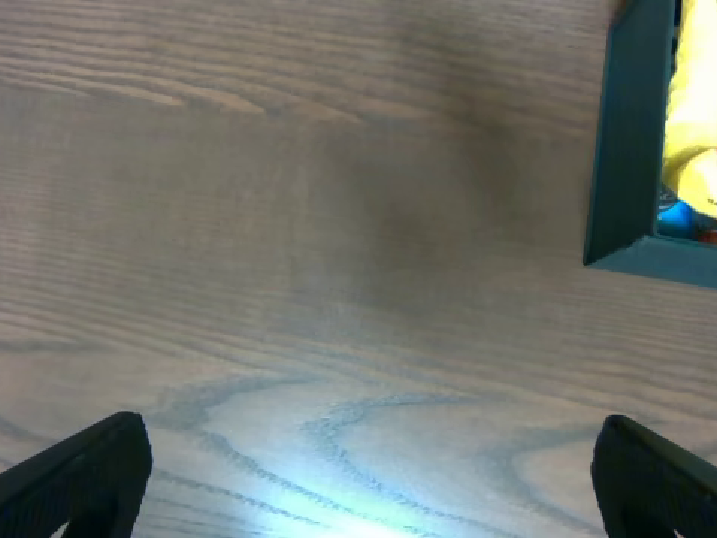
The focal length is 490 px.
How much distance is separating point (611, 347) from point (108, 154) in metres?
0.37

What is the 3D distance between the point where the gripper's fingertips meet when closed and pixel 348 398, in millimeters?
221

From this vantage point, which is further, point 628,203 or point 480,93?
point 480,93

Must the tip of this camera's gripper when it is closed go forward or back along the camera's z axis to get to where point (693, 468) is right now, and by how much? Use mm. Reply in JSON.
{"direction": "back", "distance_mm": 26}

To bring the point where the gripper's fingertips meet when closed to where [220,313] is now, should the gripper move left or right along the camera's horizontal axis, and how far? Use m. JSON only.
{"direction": "left", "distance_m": 0.093}

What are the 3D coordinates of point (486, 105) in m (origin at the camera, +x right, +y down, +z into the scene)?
(0.091, -0.117, 0.343)

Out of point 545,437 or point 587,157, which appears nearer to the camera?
point 545,437

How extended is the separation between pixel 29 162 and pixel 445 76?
1.012 feet

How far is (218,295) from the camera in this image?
327 millimetres

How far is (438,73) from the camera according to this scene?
35.0 centimetres

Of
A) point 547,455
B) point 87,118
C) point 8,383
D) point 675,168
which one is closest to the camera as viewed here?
point 675,168

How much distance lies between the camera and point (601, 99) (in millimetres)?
339

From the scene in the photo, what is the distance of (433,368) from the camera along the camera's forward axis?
1.022ft

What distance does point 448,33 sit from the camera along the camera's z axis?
1.167 feet

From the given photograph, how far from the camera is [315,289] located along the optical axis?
0.33 m

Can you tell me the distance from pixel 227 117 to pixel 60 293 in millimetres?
168

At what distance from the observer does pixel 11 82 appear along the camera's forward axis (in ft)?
1.20

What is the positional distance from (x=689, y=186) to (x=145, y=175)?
34.3 cm

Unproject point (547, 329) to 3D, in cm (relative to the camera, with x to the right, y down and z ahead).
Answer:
(12.3, 3.9, 31.2)

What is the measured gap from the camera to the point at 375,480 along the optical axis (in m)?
0.30

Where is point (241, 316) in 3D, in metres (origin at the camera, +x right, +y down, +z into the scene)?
(-0.078, 0.031, 0.324)

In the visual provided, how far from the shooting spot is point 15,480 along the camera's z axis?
0.222ft

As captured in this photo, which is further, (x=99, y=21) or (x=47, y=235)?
(x=99, y=21)

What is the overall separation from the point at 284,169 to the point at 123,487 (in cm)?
27.5

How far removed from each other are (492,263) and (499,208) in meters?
0.04

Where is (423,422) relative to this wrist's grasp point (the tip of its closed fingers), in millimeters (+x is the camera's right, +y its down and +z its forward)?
(41, 63, 210)

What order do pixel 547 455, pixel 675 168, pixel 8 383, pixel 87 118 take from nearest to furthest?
pixel 675 168
pixel 547 455
pixel 8 383
pixel 87 118
